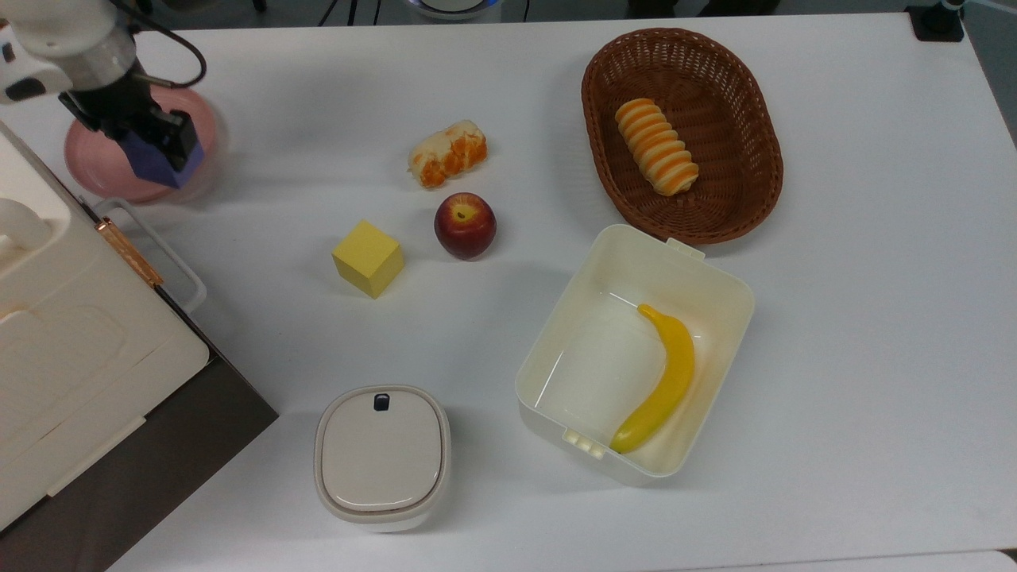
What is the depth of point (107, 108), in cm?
69.8
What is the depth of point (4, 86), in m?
0.628
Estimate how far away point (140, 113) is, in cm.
73.2
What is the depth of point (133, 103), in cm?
71.1
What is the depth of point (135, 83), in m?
0.700
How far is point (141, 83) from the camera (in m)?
0.711
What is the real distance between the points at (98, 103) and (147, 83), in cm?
5.4
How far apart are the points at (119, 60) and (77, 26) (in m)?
0.056
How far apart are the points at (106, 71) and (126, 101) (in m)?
0.052
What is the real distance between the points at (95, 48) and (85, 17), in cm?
3.0
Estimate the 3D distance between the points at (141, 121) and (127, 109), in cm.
3.6
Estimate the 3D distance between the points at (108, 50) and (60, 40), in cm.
4.1
